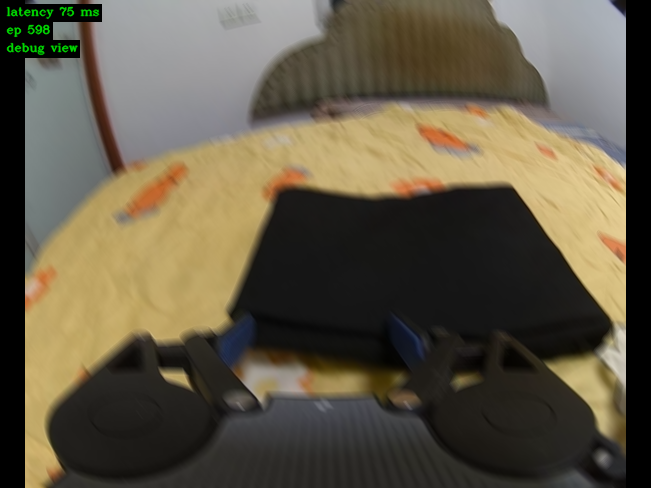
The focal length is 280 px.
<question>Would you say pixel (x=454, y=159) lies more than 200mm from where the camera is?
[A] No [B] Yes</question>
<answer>B</answer>
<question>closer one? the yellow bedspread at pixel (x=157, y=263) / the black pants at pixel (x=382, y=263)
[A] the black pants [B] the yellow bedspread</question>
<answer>A</answer>
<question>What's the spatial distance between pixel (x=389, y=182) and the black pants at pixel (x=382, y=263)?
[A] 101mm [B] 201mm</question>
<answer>B</answer>
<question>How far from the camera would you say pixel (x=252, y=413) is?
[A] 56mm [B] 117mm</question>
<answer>A</answer>
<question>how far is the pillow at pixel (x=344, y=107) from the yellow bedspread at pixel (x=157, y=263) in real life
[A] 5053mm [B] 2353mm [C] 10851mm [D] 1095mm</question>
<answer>D</answer>
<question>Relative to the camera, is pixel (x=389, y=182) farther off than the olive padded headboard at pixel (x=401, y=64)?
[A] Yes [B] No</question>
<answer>B</answer>
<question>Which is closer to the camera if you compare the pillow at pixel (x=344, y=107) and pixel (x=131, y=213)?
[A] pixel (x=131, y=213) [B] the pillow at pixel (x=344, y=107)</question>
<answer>A</answer>
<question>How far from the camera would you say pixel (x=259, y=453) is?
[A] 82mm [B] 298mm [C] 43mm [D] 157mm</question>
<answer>C</answer>
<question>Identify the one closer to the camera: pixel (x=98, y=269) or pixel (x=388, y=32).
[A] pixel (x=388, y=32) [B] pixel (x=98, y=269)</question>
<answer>B</answer>
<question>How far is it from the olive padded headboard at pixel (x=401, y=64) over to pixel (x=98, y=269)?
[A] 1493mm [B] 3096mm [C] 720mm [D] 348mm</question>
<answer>A</answer>
